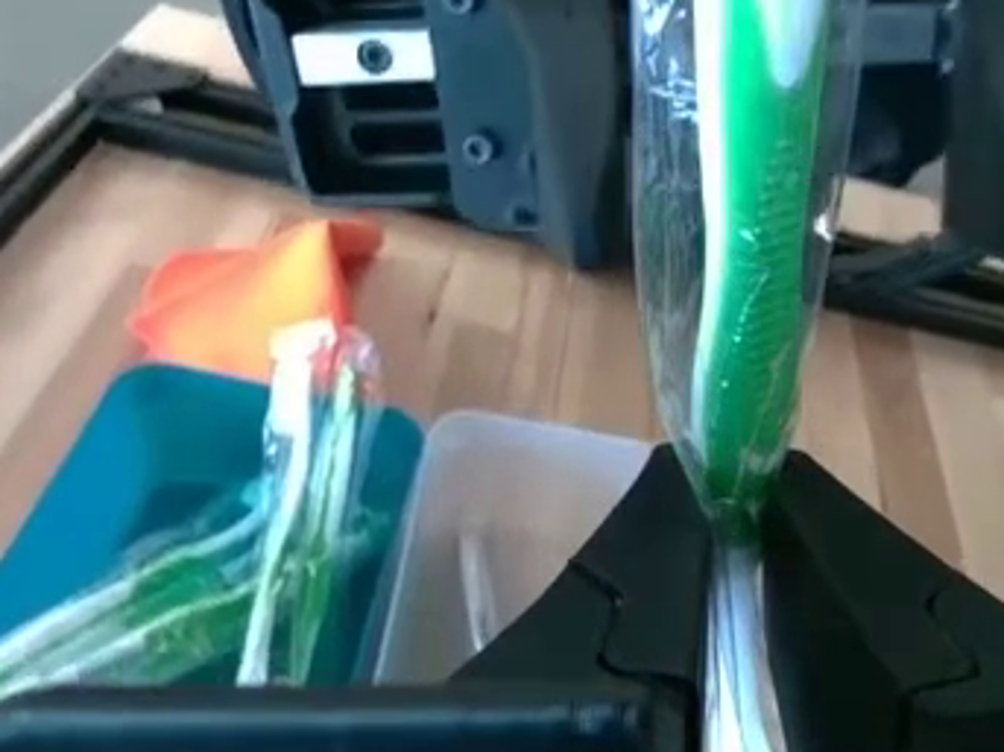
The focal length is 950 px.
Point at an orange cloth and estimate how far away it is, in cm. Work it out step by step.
Location: (223, 294)
Edges: (136, 338), (349, 285)
Apparent size = √((349 - 136)² + (338 - 285)²) = 219 px
True size ≈ 10.6 cm
Distance from the camera = focal length · true size / apparent size = 950 · 10.6 / 219 = 46.0 cm
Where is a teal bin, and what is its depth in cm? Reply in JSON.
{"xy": [165, 452], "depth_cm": 40.7}
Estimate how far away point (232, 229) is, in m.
0.560
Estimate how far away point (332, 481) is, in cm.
37.8
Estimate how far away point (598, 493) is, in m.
0.446
